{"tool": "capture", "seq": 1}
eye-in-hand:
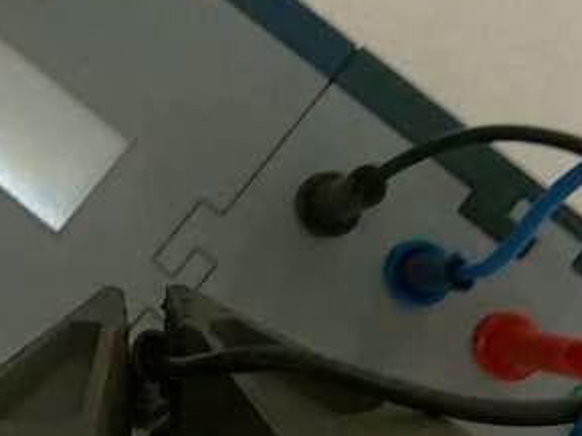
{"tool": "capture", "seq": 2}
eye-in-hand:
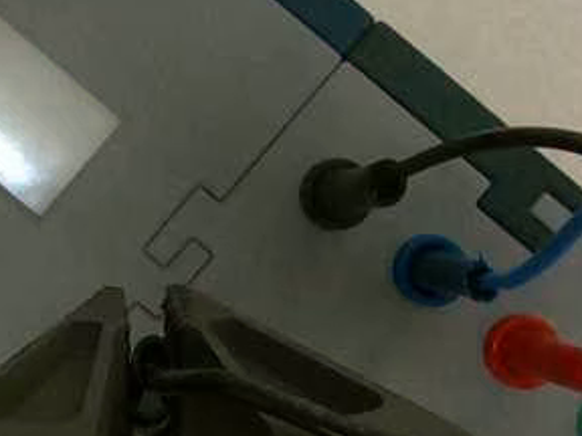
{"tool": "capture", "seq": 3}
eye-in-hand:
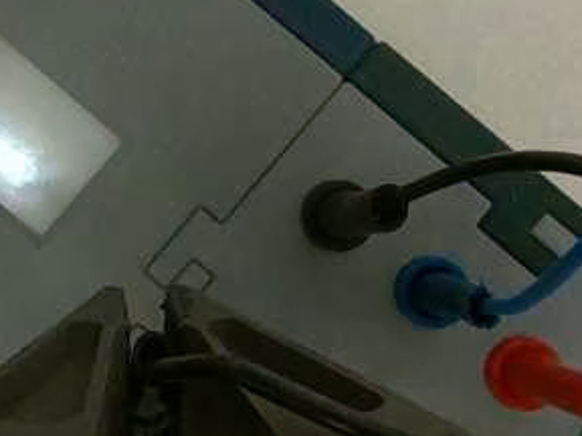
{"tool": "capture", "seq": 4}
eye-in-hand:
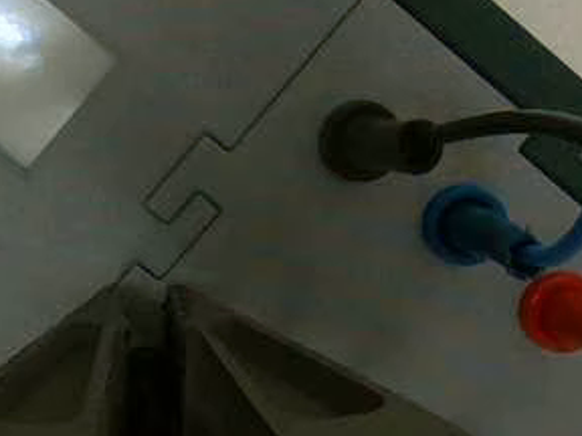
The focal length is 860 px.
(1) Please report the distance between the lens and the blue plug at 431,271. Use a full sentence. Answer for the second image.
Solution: The photo places the blue plug at 431,271 at a depth of 16.9 cm.
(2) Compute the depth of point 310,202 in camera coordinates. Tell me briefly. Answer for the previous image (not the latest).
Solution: The camera is separated from point 310,202 by 16.8 cm.
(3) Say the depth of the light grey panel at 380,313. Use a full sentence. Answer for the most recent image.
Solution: The estimated depth of the light grey panel at 380,313 from the camera is 15.6 cm.
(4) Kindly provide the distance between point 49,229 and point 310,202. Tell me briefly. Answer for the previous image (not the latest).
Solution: The 3D distance between point 49,229 and point 310,202 comes to 5.0 cm.
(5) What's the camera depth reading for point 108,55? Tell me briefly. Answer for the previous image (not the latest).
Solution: Point 108,55 is at a depth of 16.2 cm.
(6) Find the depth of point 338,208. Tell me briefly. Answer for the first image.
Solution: The scene depth at point 338,208 is 17.5 cm.
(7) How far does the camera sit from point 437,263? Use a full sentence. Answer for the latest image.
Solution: From the look of it, point 437,263 is 15.6 cm from the camera.
